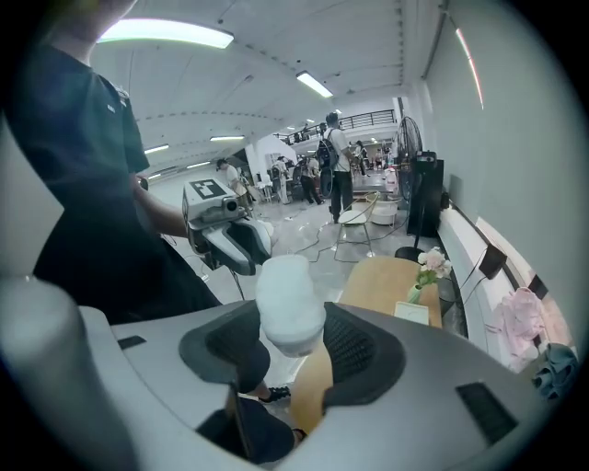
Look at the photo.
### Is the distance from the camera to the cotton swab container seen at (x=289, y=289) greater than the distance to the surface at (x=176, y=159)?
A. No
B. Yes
A. No

